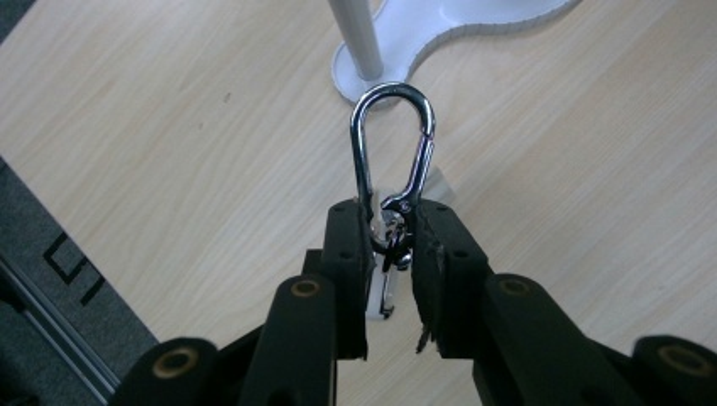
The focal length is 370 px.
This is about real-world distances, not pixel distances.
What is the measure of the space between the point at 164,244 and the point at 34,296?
1.178m

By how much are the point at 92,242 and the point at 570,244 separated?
395 mm

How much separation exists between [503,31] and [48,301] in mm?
1410

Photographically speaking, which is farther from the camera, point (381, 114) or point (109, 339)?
point (109, 339)

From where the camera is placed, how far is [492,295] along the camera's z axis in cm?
7.0

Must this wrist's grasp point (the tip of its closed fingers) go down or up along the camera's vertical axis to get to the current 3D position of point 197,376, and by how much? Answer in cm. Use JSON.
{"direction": "down", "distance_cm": 1.8}

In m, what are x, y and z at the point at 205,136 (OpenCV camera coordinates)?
(-0.130, -0.057, 0.310)

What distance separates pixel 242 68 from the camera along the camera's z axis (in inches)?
12.04

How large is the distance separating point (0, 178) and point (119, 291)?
1.236 m

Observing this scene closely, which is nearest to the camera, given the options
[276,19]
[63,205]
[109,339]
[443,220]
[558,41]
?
[443,220]

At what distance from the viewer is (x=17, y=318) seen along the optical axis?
44.76 inches

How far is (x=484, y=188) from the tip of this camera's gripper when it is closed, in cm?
18.3

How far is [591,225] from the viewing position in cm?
26.4

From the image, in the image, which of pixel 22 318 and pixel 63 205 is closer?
pixel 63 205

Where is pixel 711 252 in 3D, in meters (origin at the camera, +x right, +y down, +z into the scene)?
(0.243, 0.034, 0.252)

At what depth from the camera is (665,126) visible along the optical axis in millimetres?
258

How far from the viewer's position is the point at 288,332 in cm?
6.0

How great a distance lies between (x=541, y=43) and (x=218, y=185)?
0.276 metres

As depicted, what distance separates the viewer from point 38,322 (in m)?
1.112

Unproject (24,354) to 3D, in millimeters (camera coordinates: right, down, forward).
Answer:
(-1035, 468, 1131)

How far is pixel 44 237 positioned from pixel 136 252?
1.107 m

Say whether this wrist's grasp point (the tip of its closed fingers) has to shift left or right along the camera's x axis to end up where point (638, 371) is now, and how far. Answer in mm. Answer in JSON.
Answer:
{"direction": "right", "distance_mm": 34}

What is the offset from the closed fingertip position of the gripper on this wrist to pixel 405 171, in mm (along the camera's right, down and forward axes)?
(26, -32, 171)

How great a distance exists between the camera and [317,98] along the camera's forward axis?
29.5cm

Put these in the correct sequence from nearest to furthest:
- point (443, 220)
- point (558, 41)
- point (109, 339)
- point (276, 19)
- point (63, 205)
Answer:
point (443, 220), point (558, 41), point (276, 19), point (63, 205), point (109, 339)

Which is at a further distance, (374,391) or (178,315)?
(178,315)

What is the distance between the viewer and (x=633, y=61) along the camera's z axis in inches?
10.30
